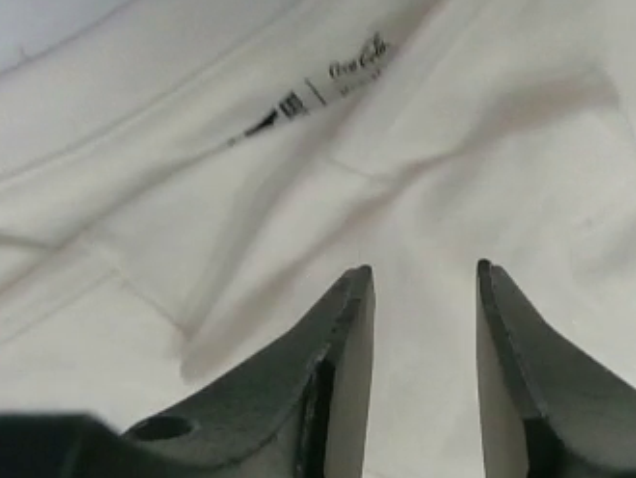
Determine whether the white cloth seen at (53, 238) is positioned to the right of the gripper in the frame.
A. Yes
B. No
B
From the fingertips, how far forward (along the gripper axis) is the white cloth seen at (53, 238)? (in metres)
0.018 metres
